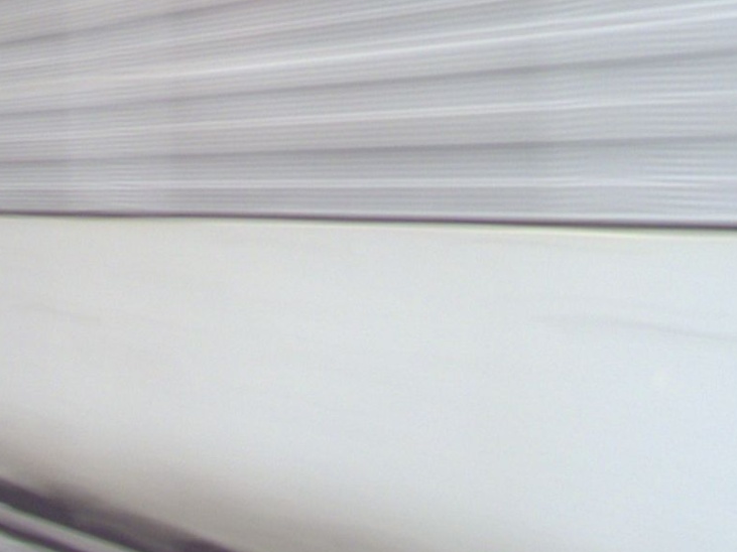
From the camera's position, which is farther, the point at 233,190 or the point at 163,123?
the point at 163,123

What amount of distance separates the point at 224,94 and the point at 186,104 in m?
0.17

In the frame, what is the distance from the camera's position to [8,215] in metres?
4.07

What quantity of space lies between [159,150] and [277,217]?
0.59m

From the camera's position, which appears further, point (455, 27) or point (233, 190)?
point (233, 190)

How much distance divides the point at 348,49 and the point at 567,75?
71 cm

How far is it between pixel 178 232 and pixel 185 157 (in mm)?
260

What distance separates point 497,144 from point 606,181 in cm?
32

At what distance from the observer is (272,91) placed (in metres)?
3.26

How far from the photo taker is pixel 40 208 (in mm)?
3950

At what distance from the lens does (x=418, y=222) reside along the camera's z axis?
9.83 feet

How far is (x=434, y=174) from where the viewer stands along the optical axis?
2.94 metres

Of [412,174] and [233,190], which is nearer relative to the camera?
[412,174]

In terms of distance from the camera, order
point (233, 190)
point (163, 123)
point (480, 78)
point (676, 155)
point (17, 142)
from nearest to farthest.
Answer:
point (676, 155) → point (480, 78) → point (233, 190) → point (163, 123) → point (17, 142)

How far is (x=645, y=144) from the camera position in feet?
8.57

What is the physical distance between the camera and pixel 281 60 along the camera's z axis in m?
3.22

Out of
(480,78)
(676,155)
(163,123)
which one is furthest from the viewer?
(163,123)

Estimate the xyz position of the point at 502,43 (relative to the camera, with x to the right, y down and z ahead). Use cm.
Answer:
(36, -62, 278)

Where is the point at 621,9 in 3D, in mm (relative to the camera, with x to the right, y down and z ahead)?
(640, -667, 2639)

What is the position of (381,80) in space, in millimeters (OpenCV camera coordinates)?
(37, -573, 3023)

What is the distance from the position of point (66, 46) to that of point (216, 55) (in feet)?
2.64

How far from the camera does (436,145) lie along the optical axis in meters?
2.95

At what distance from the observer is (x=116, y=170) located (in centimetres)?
371
